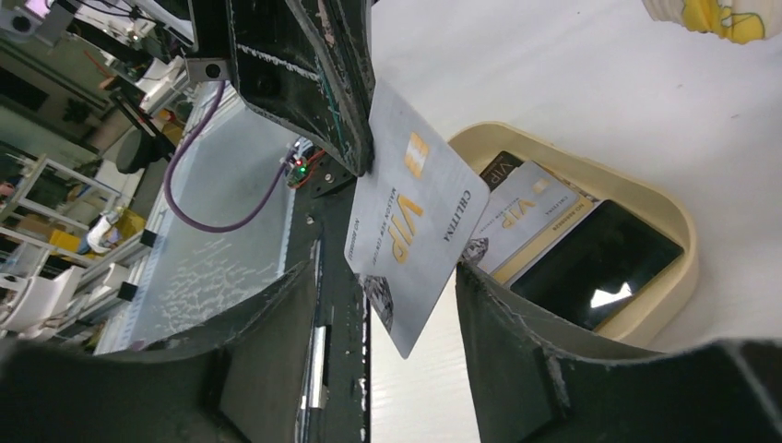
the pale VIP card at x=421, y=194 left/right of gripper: right
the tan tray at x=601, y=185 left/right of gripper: right
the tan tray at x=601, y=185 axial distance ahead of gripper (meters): 0.095
